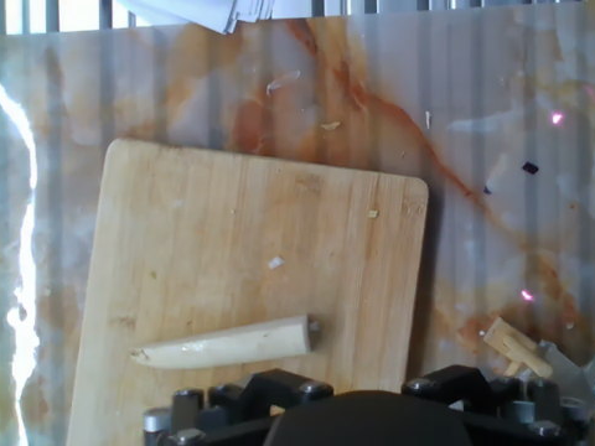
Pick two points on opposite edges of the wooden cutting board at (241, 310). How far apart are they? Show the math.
Real size ≈ 23.2 cm
Edge pixels: (88, 290), (409, 332)
Apparent size = √((409 − 88)² + (332 − 290)²) = 324 px
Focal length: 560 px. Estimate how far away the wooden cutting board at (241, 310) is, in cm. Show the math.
Distance from the camera = focal length × real size / apparent size = 560 × 23.2 / 324 = 40.1 cm
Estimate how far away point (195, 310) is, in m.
0.405
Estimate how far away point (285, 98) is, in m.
0.425
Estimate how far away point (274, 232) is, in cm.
40.8
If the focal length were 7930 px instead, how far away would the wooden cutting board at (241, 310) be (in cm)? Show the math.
Distance from the camera = focal length × real size / apparent size = 7930 × 23.2 / 324 = 567.8 cm
